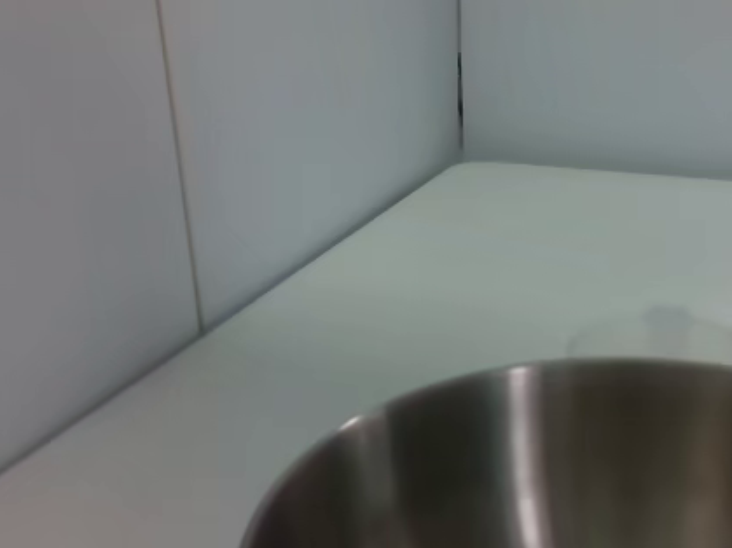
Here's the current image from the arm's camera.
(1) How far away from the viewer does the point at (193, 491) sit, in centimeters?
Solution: 45.8 cm.
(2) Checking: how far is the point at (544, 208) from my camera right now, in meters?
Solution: 0.761 m.
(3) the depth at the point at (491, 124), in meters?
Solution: 0.871 m or so.
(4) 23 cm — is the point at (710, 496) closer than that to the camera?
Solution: Nope
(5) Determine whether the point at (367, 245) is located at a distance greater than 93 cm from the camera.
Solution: Nope
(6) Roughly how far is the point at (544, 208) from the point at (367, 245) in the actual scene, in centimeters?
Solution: Somewhere around 13.7 cm.
